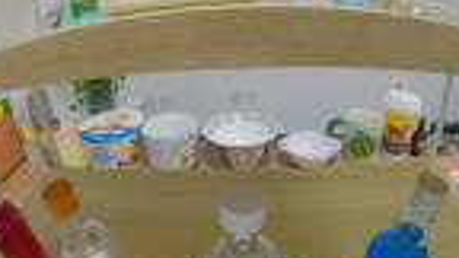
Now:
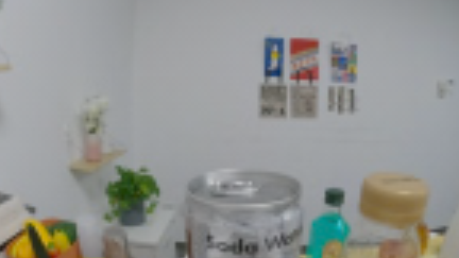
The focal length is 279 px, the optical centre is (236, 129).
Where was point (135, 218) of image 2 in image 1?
[104, 105]
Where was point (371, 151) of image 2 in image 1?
hidden
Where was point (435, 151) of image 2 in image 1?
hidden
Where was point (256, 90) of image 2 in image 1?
out of view
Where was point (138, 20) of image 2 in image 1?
out of view
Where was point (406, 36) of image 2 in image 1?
out of view
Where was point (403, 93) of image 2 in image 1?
out of view
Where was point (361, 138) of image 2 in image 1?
hidden
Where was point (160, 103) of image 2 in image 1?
out of view
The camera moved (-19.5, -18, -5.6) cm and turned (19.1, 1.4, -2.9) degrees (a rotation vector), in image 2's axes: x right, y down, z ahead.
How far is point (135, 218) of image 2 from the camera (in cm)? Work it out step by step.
In image 1: (104, 105)
Lens distortion: too large to triangulate
Estimated depth: about 128.4 cm
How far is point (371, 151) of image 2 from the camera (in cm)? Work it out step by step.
In image 1: hidden, so can't triangulate
Estimated depth: about 195.3 cm
